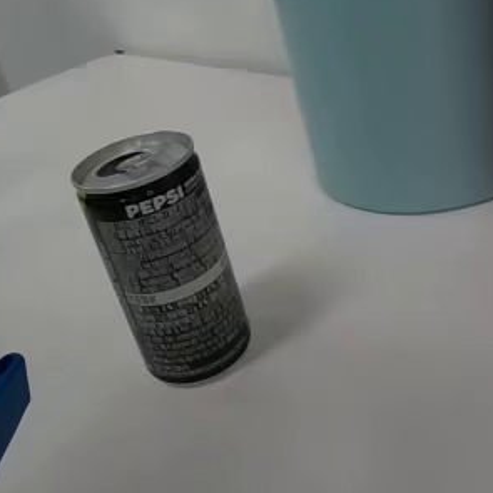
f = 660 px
For a two-finger grasp, how wide is the can at (152, 218), in millimetres? Roughly is fine.

approximately 49 mm

Tell me how long the can at (152, 218) is, end to end. Report lengths in millimetres. Roughly is fine.

approximately 111 mm

